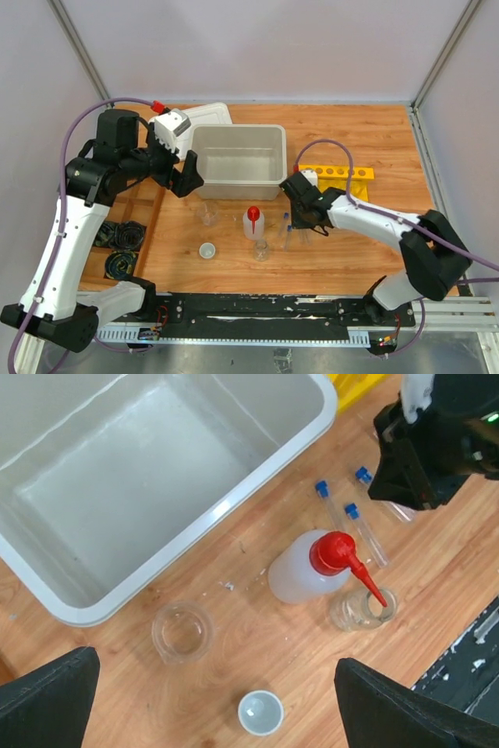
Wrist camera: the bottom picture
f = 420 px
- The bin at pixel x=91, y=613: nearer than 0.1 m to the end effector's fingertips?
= No
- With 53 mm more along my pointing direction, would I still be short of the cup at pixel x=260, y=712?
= Yes
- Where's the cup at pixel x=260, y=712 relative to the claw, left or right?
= right
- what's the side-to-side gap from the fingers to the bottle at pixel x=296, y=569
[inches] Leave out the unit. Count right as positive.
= 2.7
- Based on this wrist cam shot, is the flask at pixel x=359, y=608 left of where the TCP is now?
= No
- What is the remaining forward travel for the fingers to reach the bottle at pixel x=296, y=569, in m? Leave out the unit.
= 0.185
